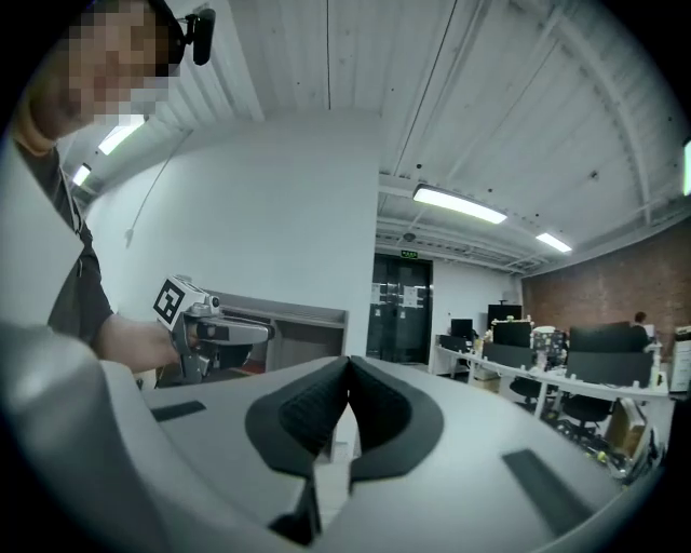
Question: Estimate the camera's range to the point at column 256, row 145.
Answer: About 0.92 metres.

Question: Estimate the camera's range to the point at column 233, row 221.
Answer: About 0.77 metres.

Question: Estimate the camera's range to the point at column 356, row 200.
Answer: About 0.82 metres.

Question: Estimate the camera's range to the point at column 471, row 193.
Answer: About 1.73 metres.

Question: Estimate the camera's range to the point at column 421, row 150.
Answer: About 1.33 metres.

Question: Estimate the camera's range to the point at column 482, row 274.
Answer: About 3.61 metres.

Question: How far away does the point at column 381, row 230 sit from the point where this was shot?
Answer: About 3.00 metres.

